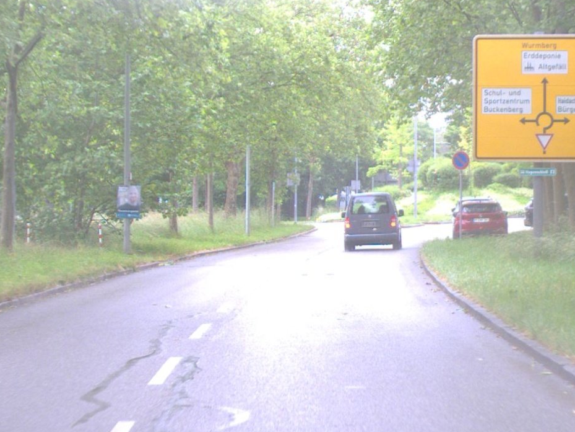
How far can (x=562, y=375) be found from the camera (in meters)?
19.1

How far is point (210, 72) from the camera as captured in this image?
63.3m

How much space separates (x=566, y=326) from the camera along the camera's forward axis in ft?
74.5

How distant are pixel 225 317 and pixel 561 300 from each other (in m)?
4.48

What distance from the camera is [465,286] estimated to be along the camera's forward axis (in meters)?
36.1

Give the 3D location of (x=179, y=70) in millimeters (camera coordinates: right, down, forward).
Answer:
(-2733, -3641, 53547)

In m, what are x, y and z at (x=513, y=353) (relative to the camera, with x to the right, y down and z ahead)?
(2.32, 1.41, 21.76)

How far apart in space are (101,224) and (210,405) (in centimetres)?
4619

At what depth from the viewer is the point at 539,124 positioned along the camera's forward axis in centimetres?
4237

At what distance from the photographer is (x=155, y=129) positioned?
5904 centimetres

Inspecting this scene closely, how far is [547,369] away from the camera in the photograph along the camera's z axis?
65.0 feet

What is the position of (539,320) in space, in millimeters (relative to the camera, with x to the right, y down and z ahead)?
(2895, 1193, 24344)

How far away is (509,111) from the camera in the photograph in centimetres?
4242

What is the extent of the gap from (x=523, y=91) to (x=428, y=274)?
411cm

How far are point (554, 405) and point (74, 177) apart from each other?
55875mm

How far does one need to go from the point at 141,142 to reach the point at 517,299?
3556 cm

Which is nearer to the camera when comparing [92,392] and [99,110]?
[92,392]

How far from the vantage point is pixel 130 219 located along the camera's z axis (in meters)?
62.5

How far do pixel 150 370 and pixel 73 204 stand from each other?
177 ft

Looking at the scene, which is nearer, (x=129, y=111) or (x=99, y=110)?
(x=99, y=110)

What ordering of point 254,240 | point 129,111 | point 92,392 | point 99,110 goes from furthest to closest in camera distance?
point 254,240 > point 129,111 > point 99,110 > point 92,392

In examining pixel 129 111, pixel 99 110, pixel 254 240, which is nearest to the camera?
pixel 99 110
